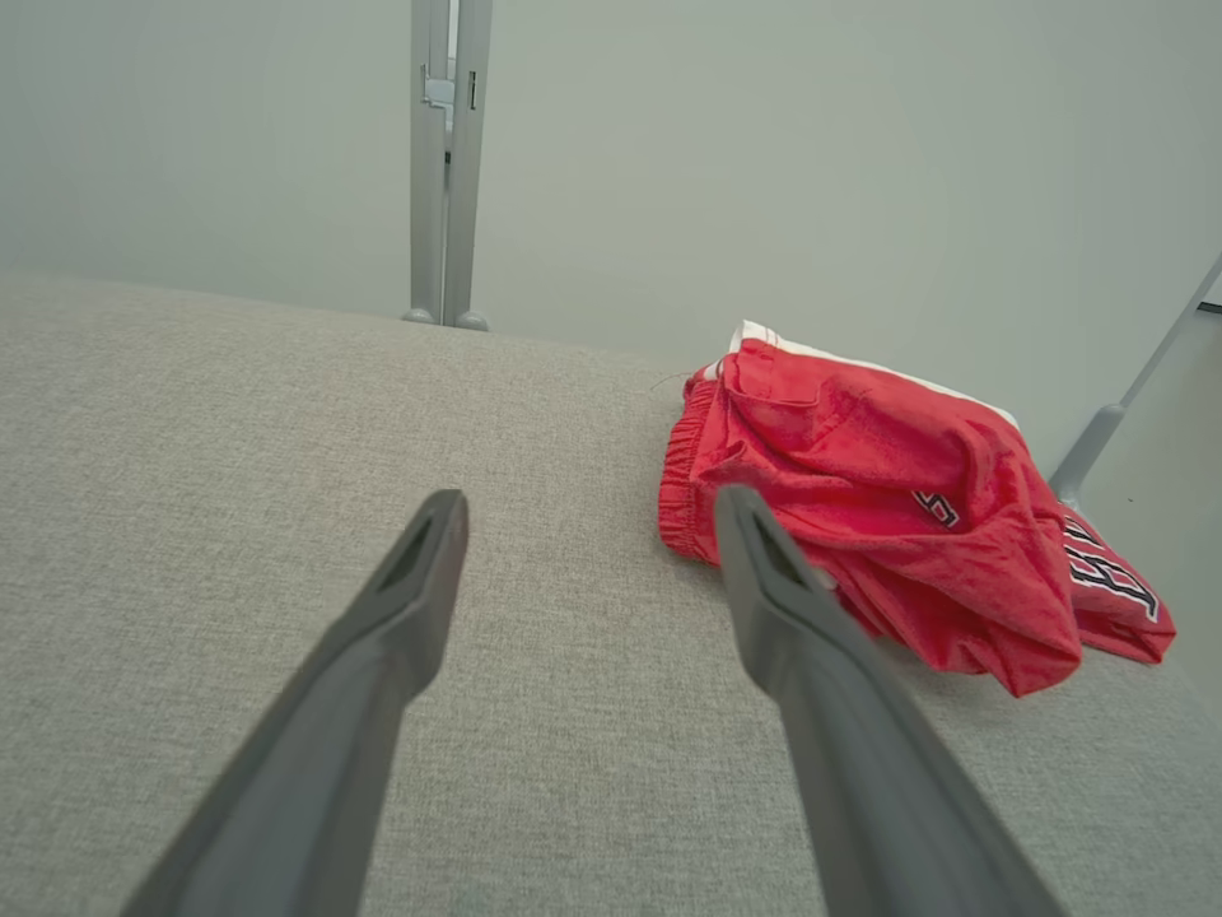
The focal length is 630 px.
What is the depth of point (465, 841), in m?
0.17
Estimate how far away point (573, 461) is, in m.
0.31
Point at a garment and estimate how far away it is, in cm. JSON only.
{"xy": [885, 510], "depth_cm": 22.9}
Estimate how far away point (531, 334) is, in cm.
77.7
